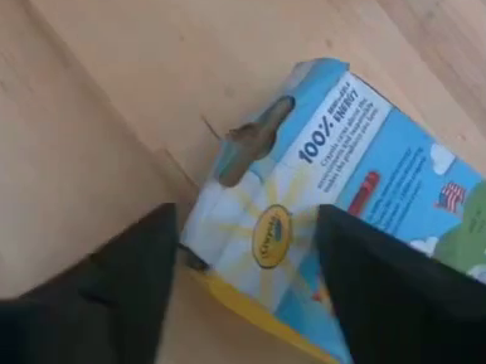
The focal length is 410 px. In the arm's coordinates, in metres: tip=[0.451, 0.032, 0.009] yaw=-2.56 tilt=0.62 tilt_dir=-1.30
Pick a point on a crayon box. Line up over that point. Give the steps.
Crayon box: pixel (358, 190)
Spot straight below the gripper: (255, 219)
Offset right in the picture ~ 0.027 m
Offset up in the picture ~ 0.008 m
Picture right, in the arm's axes = (cos(yaw), sin(yaw)) = (cos(-2.56), sin(-2.56)) = (-0.836, -0.549)
Picture up, in the arm's axes = (-sin(yaw), cos(yaw)) = (0.549, -0.836)
Move = offset right * picture right + offset up * picture up = 0.027 * (-0.836, -0.549) + 0.008 * (0.549, -0.836) = (-0.018, -0.022) m
Target = tip + move = (0.451, 0.032) + (-0.018, -0.022) = (0.433, 0.010) m
Length of the move = sqrt((-0.018)**2 + (-0.022)**2) = 0.028 m
Lined up to begin with (within 0.02 m)? 0.028 >= 0.02, so no
